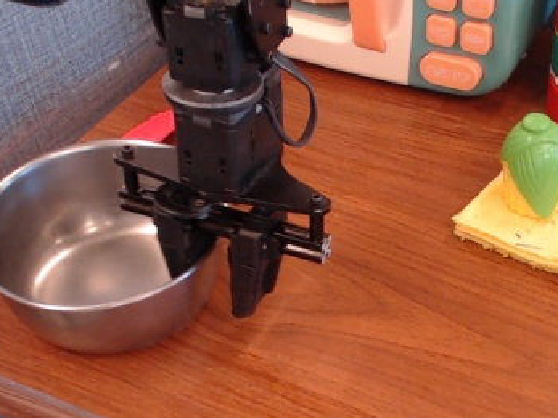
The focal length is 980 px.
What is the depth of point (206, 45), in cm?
37.2
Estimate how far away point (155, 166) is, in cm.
42.4
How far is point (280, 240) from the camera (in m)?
0.422
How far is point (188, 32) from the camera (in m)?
0.370
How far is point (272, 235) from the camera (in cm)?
42.2
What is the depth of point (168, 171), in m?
0.422
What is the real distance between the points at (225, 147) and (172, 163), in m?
0.043
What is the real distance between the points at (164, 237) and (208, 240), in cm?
2.8
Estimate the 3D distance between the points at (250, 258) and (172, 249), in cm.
4.0
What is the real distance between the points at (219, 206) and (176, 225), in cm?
2.1
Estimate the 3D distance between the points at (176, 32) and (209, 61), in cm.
1.6
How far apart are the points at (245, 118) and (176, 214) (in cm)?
5.9
